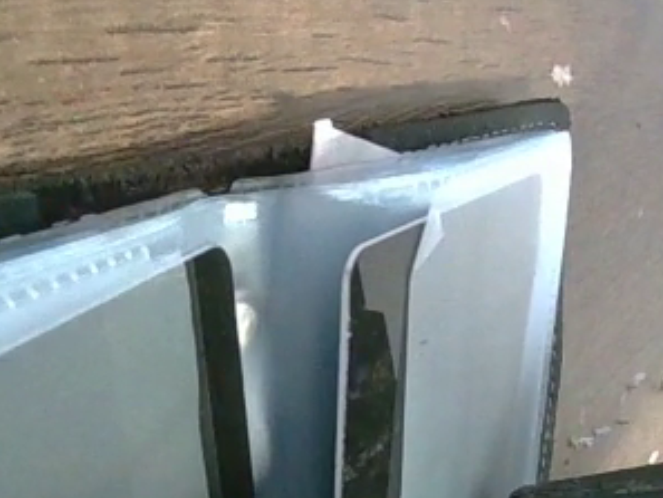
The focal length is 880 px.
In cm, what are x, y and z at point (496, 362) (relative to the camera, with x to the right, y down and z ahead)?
(2.3, 1.6, 12.2)

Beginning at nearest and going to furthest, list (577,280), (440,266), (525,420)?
(440,266) < (525,420) < (577,280)

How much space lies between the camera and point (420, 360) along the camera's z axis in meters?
0.101

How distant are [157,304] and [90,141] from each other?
0.051 feet

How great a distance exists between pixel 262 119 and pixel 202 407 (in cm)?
3.2

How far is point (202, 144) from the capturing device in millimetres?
86

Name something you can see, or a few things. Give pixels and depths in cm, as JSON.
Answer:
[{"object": "upright sleeve leaf", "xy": [338, 452], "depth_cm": 8.6}]

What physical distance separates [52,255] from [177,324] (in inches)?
0.56

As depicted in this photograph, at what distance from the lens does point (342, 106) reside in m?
0.105

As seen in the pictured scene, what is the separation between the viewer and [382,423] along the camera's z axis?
94 millimetres

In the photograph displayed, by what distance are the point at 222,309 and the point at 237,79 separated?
0.025m

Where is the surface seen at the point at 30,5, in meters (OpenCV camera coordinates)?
(-0.023, -0.019, 0.070)

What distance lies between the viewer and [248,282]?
0.081m

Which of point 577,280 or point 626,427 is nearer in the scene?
point 577,280

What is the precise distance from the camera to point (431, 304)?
101 millimetres

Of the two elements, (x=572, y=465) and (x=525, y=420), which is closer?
(x=525, y=420)

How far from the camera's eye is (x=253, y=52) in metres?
0.091

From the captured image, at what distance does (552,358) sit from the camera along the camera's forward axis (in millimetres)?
142
